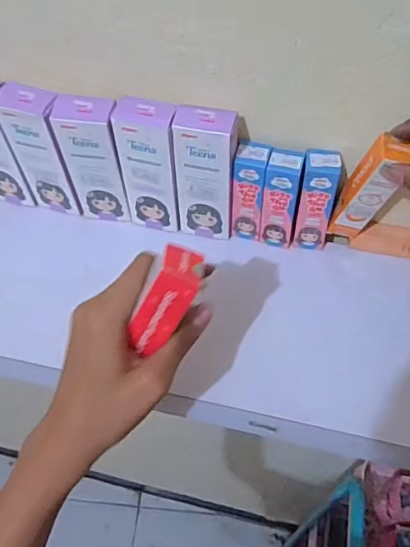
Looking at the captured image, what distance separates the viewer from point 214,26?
0.980 ft

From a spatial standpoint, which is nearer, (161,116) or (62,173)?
(161,116)

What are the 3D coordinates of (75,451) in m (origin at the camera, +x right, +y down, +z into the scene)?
(-0.065, 0.088, 0.269)

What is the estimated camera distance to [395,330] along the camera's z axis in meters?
0.362

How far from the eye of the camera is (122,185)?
39.0cm

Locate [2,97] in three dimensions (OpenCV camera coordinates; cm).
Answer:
(-14.3, -12.6, 35.4)

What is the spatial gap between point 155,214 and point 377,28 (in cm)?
21.0

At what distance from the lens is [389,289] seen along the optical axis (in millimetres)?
380

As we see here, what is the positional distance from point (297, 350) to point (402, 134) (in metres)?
0.163

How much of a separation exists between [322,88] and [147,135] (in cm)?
11.9

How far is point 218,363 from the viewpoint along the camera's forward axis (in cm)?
36.2

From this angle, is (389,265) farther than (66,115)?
Yes

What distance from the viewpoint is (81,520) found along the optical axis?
1.261 meters

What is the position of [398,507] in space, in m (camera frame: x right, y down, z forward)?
(0.253, 0.299, 0.683)

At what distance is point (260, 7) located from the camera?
0.285 m

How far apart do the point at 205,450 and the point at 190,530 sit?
32.4 cm

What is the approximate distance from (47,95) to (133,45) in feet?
0.236

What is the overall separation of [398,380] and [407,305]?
0.188 feet

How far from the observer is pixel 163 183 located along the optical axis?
0.375 m

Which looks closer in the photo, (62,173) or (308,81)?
(308,81)

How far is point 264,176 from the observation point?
353 mm
